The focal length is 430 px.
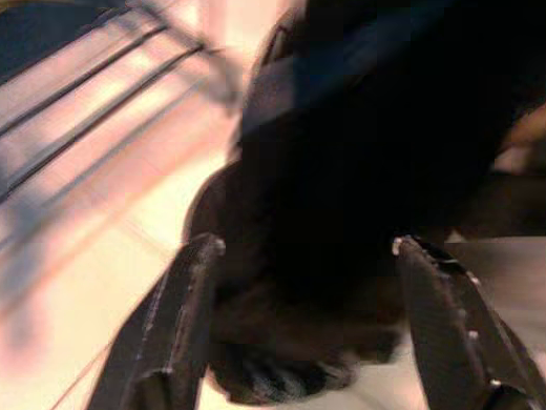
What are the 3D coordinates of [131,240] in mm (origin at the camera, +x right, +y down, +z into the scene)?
(-269, 66, 818)

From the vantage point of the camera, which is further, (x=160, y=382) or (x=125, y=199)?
(x=125, y=199)

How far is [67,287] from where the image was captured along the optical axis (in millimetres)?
782

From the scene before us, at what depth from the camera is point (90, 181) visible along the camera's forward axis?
86.6 cm

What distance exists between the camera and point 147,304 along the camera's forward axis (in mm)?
83

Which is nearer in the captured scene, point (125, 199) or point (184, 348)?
point (184, 348)

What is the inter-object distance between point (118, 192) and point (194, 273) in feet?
2.707

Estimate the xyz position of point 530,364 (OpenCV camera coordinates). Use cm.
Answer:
(4.3, 2.6, 7.0)

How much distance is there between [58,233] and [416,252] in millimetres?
840

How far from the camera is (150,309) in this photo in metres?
0.082

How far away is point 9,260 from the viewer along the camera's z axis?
79.3 cm

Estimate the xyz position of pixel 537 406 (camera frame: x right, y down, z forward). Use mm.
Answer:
(39, 30, 63)

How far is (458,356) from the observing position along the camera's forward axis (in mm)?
77

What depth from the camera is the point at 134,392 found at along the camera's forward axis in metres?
0.067

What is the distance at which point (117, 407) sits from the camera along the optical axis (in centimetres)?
6.6

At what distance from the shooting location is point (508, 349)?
0.072 metres

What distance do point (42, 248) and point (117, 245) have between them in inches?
5.37

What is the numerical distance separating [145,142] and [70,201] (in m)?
0.192

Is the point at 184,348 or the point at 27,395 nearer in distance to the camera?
the point at 184,348

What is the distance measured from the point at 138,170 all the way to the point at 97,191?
0.294 ft
